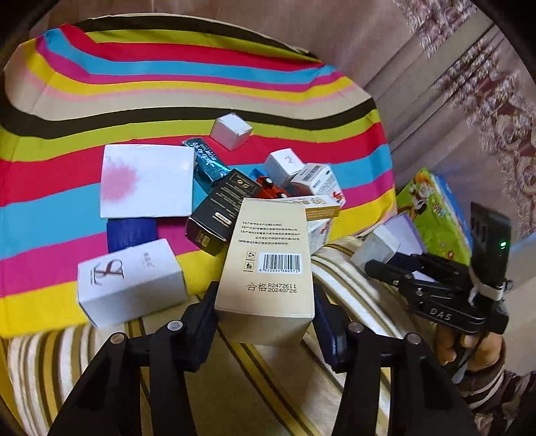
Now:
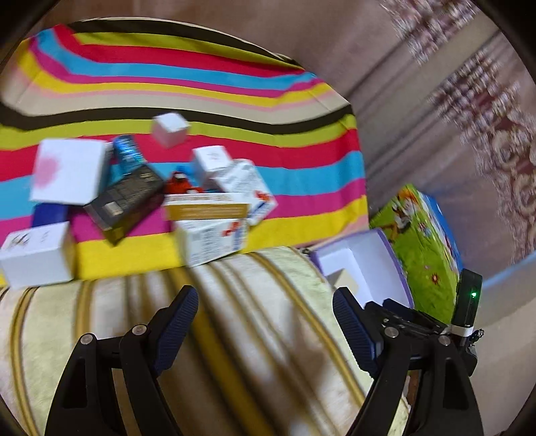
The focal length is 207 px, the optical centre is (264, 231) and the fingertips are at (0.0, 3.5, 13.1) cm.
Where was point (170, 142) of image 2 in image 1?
[235, 144]
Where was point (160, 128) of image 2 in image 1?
[227, 131]
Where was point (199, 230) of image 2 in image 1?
[309, 232]
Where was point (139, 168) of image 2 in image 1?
[230, 174]
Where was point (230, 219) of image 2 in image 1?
[326, 219]
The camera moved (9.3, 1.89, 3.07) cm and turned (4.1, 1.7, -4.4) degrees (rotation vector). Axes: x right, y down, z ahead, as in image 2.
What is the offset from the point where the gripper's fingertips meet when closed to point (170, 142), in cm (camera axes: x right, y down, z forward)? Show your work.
Match in image 1: (235, 144)
Lens distortion: too large to triangulate
Depth by eye: about 25.0 cm
Right of the camera: about -13.2 cm
Down from the camera: about -12.6 cm
Offset = (right, down, depth) - fingertips = (-13.2, -12.6, 25.0) - (0.0, 3.5, 13.1) = (-13.2, -16.1, 11.9) cm
If I closed now, would that point be between the fingertips? no
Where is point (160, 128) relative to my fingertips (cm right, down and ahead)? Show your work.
Match in image 1: (227, 131)
Lens distortion: too large to triangulate
Depth by eye: about 23.7 cm
Right of the camera: about -14.5 cm
Down from the camera: about -14.4 cm
Offset = (right, down, depth) - fingertips = (-14.5, -14.4, 23.7) - (0.0, 3.5, 13.1) = (-14.5, -17.9, 10.6) cm
If I closed now, would that point be between the fingertips? no
